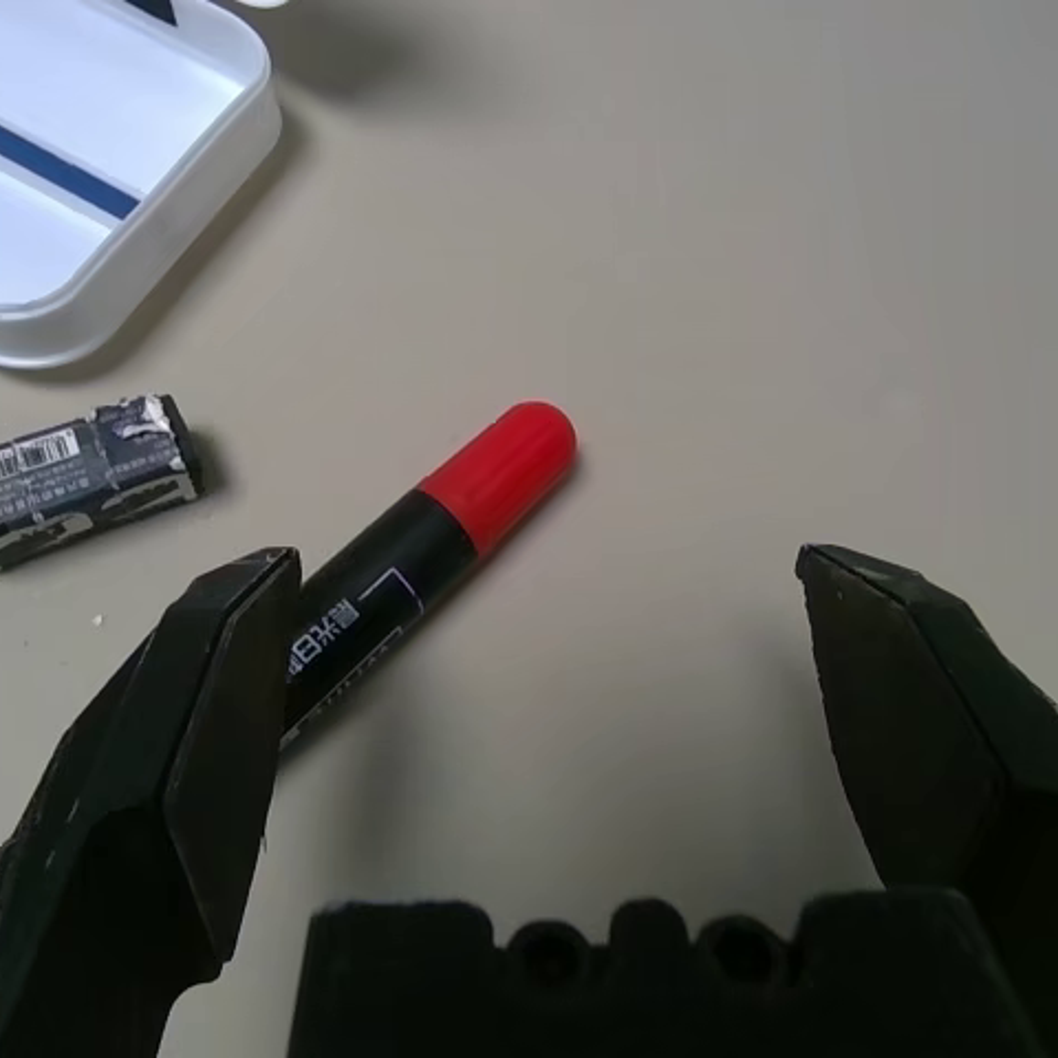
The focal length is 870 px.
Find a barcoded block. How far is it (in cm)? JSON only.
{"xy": [62, 481], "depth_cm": 14.7}
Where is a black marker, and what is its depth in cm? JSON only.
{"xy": [397, 578], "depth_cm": 14.9}
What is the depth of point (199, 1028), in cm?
12.8
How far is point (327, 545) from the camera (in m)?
0.158
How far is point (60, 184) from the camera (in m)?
0.177
